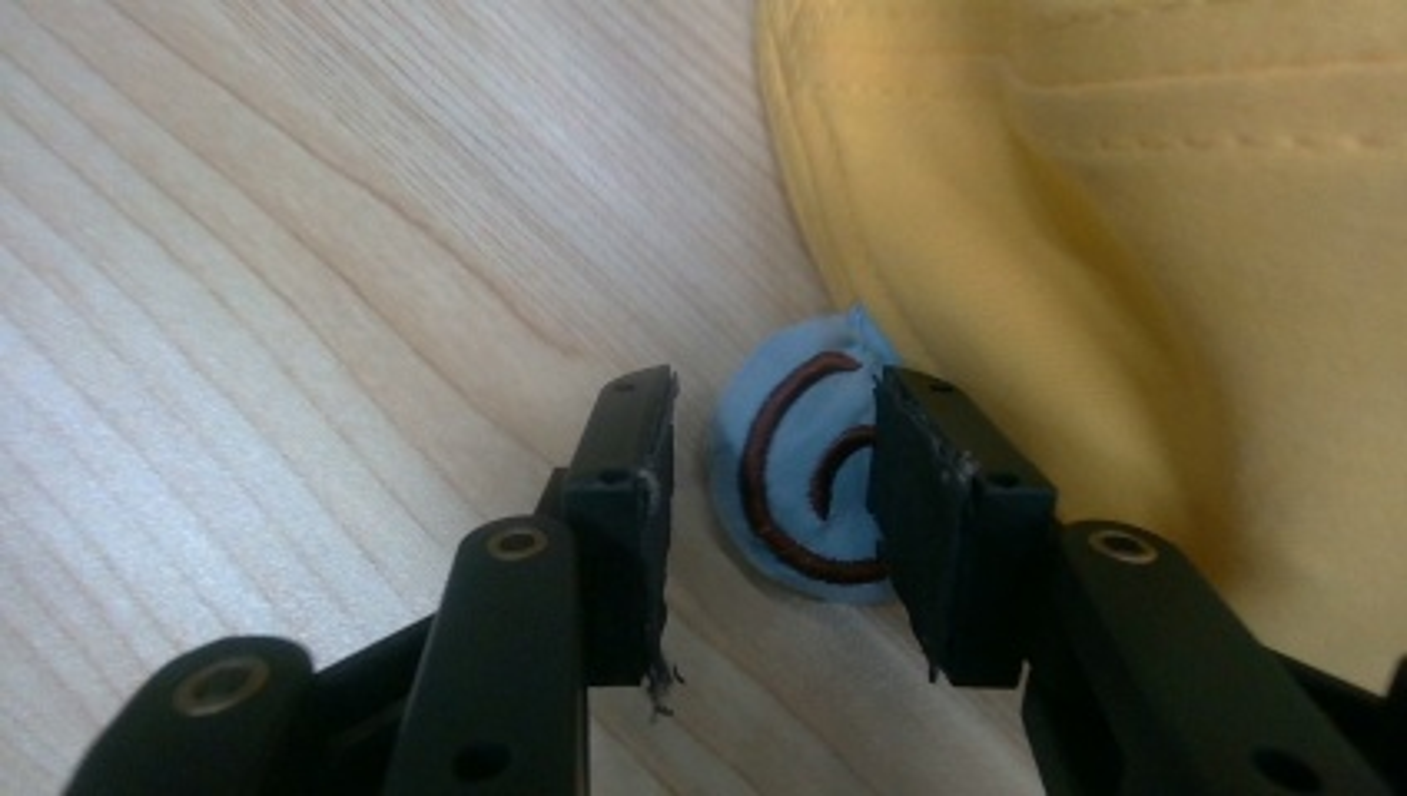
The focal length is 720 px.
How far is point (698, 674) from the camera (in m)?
0.11
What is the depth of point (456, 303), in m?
0.12
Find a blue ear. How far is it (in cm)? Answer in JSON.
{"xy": [798, 482], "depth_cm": 11.2}
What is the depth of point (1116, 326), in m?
0.10
